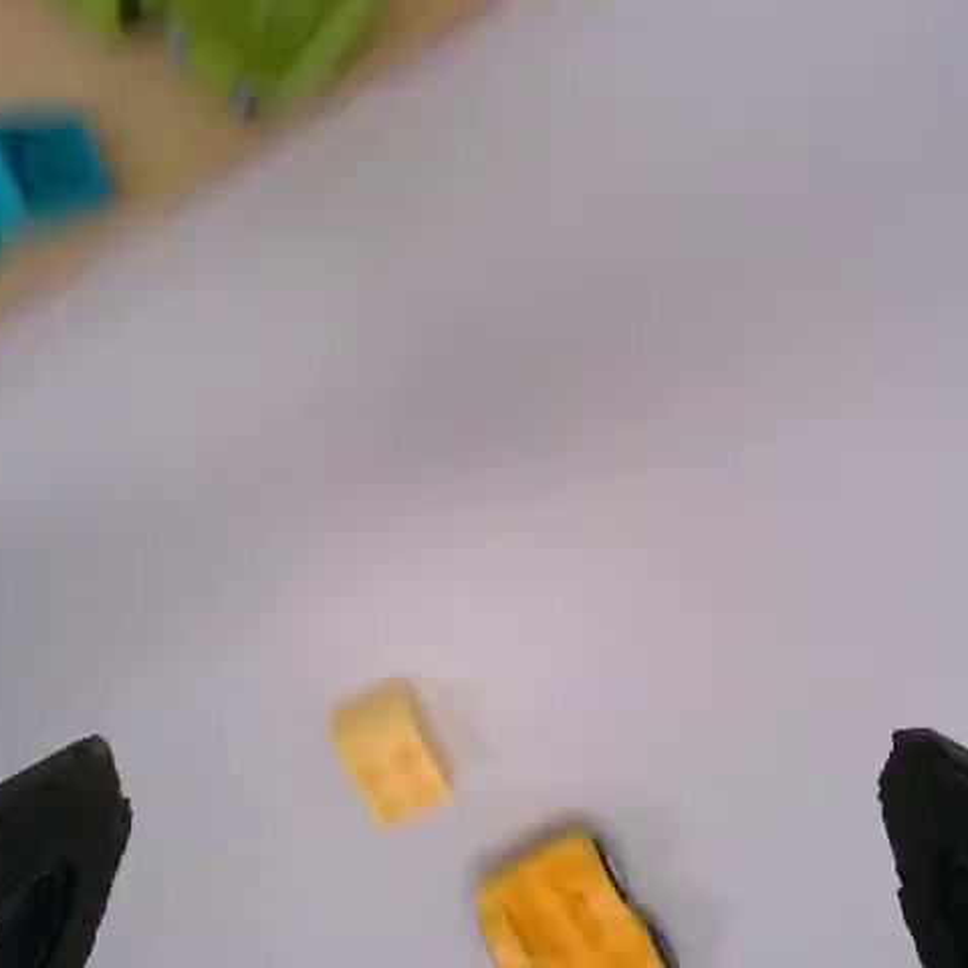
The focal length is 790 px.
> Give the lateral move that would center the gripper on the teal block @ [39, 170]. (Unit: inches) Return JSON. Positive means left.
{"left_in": 6.0}
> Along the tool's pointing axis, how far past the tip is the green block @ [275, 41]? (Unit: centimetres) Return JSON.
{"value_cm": 22.6}
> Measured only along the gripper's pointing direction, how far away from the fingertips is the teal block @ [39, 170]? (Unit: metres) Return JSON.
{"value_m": 0.205}
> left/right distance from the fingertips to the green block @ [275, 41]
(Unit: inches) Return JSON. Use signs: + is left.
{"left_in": 3.0}
